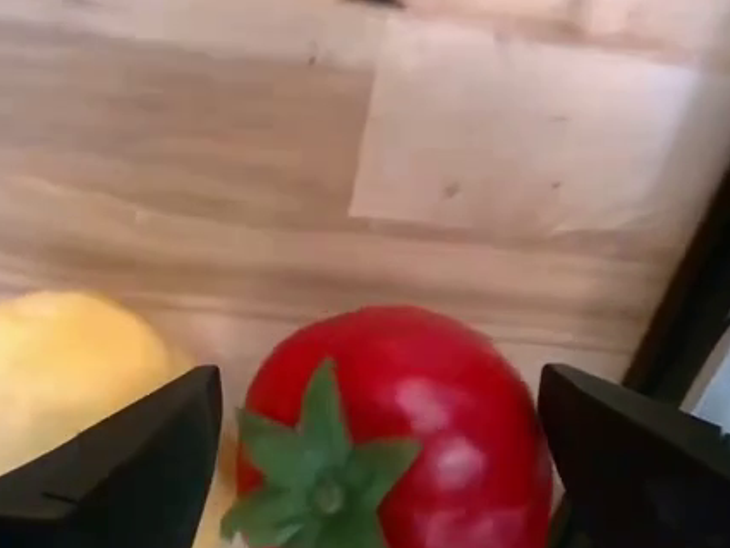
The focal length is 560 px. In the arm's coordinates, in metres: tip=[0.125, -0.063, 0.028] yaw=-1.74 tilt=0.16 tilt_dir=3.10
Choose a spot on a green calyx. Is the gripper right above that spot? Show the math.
Green calyx: pixel (397, 456)
Where the gripper would land: (392, 389)
Gap right in the picture ≈ -0.001 m
Gap up in the picture ≈ 0.001 m
Picture right, in the arm's axes = (cos(yaw), sin(yaw)) = (cos(-1.74), sin(-1.74)) = (-0.168, -0.986)
Picture up, in the arm's axes = (-sin(yaw), cos(yaw)) = (0.986, -0.168)
Move = gap right · picture right + gap up · picture up = -0.001 · (-0.168, -0.986) + 0.001 · (0.986, -0.168) = (0.001, 0.001) m
New position = tip + move = (0.125, -0.063) + (0.001, 0.001) = (0.126, -0.062) m
Length of the move = √(0.001² + 0.001²) = 0.001 m
Lined up (within 0.02 m)? 0.001 < 0.02, so yes
